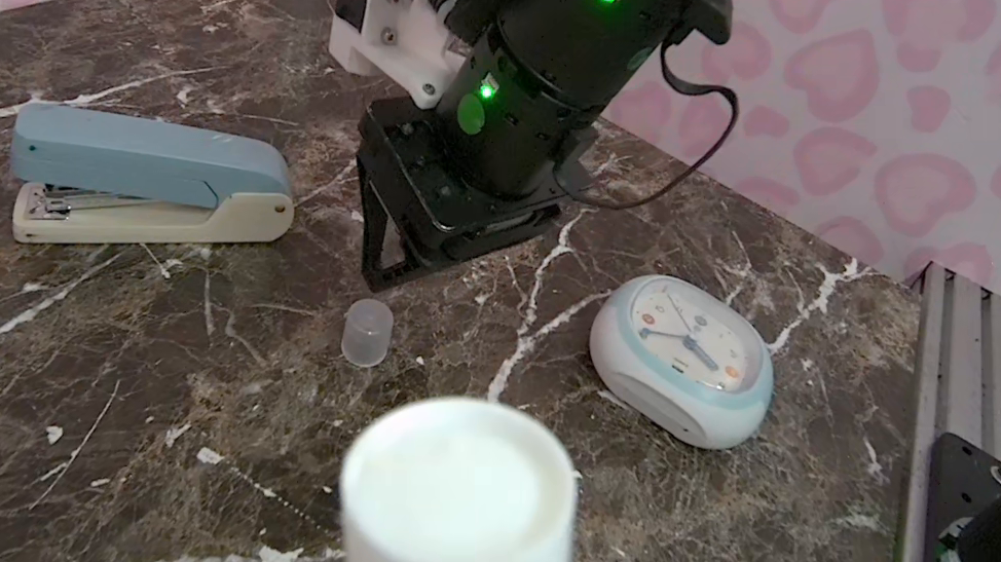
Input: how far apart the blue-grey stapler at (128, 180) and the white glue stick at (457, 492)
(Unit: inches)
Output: 14.3 in
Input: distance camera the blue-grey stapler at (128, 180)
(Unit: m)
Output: 0.380 m
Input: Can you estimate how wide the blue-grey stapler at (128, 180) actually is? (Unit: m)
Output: 0.066 m
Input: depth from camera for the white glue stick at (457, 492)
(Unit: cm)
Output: 6.5 cm
